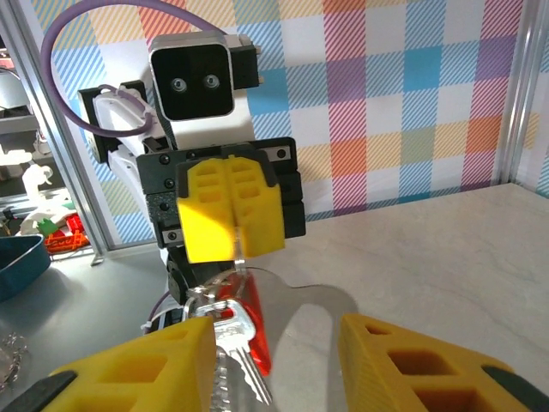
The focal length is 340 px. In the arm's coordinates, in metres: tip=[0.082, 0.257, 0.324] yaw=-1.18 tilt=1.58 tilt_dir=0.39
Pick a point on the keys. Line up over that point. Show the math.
Keys: pixel (238, 342)
Spot straight below the gripper: below the picture
Gap right in the picture ~ -0.020 m
Gap up in the picture ~ 0.035 m
Picture right, in the arm's axes = (cos(yaw), sin(yaw)) = (cos(-1.18), sin(-1.18)) = (0.381, -0.925)
Picture up, in the arm's axes = (-sin(yaw), cos(yaw)) = (0.925, 0.381)
Move = gap right * picture right + gap up * picture up = -0.020 * (0.381, -0.925) + 0.035 * (0.925, 0.381) = (0.025, 0.032) m
Target = tip + move = (0.082, 0.257) + (0.025, 0.032) = (0.107, 0.289) m
Length of the move = sqrt(0.025**2 + 0.032**2) = 0.041 m
Lined up already (within 0.02 m)? 0.041 >= 0.02, so no
